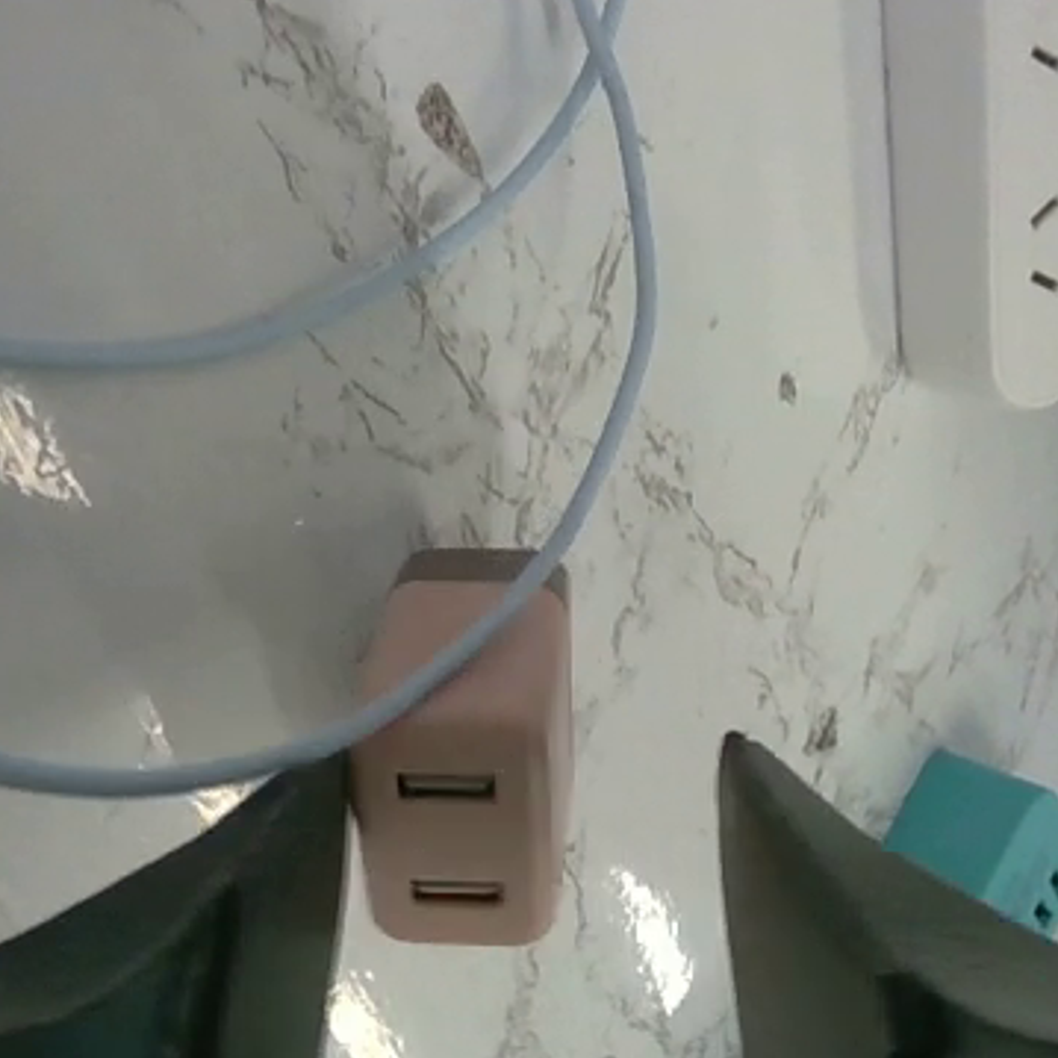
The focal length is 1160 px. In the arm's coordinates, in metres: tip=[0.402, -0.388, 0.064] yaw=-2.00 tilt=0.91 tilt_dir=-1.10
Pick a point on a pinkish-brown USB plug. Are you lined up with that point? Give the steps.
Pinkish-brown USB plug: pixel (458, 791)
Where the gripper would land if lowered straight down: (531, 765)
Offset right in the picture ~ -0.010 m
Offset up in the picture ~ -0.001 m
Picture right, in the arm's axes = (cos(yaw), sin(yaw)) = (cos(-2.00), sin(-2.00)) = (-0.416, -0.909)
Picture up, in the arm's axes = (-sin(yaw), cos(yaw)) = (0.909, -0.416)
Move = offset right * picture right + offset up * picture up = -0.010 * (-0.416, -0.909) + (-0.001) * (0.909, -0.416) = (0.003, 0.010) m
Goal = tip + move = (0.402, -0.388) + (0.003, 0.010) = (0.405, -0.378) m
Length of the move = sqrt(0.003**2 + 0.010**2) = 0.010 m
Lined up (within 0.02 m)? 0.010 < 0.02, so yes
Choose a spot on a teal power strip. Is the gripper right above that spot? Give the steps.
Teal power strip: pixel (994, 835)
Where the gripper would land if lowered straight down: (531, 765)
Offset right in the picture ~ 0.169 m
Offset up in the picture ~ -0.064 m
Picture right, in the arm's axes = (cos(yaw), sin(yaw)) = (cos(-2.00), sin(-2.00)) = (-0.416, -0.909)
Picture up, in the arm's axes = (-sin(yaw), cos(yaw)) = (0.909, -0.416)
Move = offset right * picture right + offset up * picture up = 0.169 * (-0.416, -0.909) + (-0.064) * (0.909, -0.416) = (-0.128, -0.127) m
Goal = tip + move = (0.402, -0.388) + (-0.128, -0.127) = (0.274, -0.515) m
Length of the move = sqrt((-0.128)**2 + (-0.127)**2) = 0.180 m
Lined up (within 0.02 m)? 0.180 >= 0.02, so no
